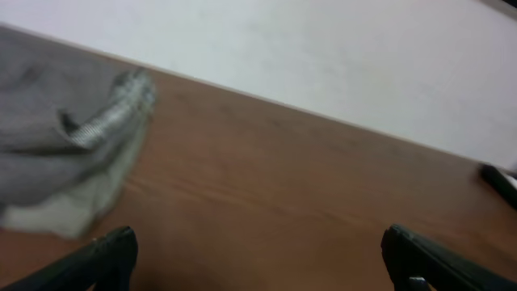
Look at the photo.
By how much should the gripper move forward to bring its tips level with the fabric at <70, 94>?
7.8 inches.
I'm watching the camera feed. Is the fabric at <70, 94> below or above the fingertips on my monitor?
Above.
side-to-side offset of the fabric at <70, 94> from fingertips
7.8 inches left.
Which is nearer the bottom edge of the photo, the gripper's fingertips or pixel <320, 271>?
Pixel <320, 271>.
